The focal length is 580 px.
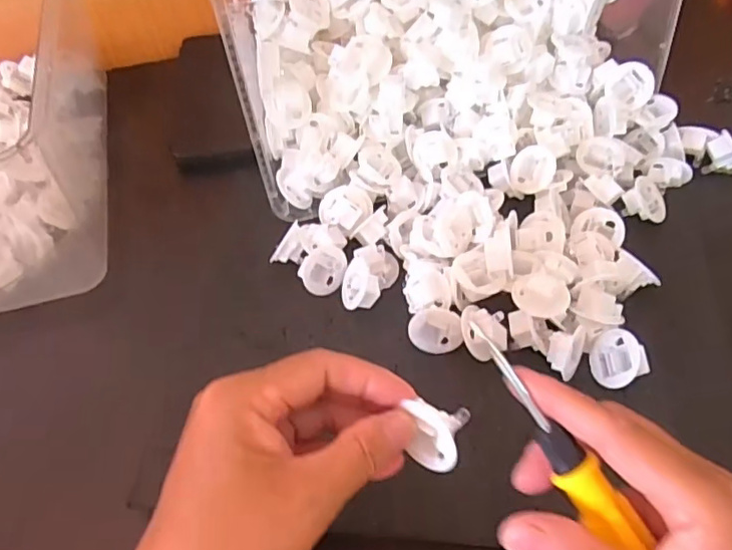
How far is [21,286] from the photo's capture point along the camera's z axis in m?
0.408

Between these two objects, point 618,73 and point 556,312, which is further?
point 618,73

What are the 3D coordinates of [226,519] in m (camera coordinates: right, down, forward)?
(-0.049, 0.086, 0.204)

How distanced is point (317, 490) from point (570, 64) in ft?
1.200

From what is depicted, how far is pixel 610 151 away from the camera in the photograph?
41.9 cm

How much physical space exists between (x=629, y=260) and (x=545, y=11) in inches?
7.91

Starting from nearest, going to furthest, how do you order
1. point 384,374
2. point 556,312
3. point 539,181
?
point 384,374
point 556,312
point 539,181

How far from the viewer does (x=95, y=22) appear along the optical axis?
0.528 meters

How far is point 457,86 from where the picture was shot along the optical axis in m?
0.426

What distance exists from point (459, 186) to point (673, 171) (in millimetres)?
153

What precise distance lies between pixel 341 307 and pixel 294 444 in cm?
13.3

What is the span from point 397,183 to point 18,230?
0.274 m

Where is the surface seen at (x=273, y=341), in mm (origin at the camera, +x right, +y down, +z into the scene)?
(-59, 42, 370)

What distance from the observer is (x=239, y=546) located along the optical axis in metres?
0.202

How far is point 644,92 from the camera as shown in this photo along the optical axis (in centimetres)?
42.5

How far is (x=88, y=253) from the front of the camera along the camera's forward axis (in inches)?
16.11

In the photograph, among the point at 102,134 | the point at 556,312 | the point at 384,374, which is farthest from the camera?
the point at 102,134

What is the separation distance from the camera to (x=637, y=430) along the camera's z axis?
211mm

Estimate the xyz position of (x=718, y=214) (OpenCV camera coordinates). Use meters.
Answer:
(0.252, -0.043, 0.416)

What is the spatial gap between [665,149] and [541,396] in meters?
0.298

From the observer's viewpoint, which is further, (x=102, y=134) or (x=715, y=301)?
(x=102, y=134)

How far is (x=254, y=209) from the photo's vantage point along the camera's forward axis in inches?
17.12

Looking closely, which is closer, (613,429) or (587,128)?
(613,429)
